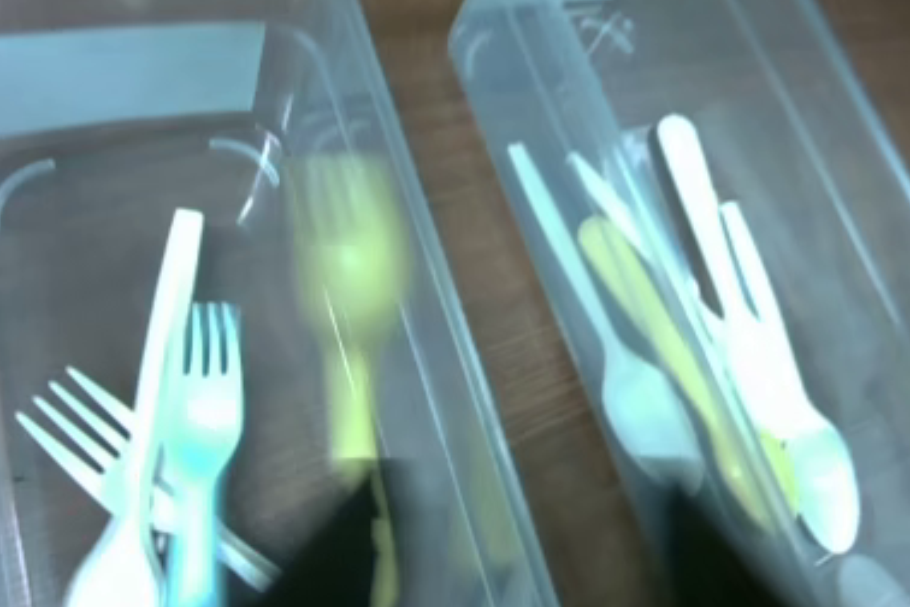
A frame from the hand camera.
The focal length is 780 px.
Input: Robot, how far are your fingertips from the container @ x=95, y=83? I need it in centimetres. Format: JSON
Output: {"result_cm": 23.5}
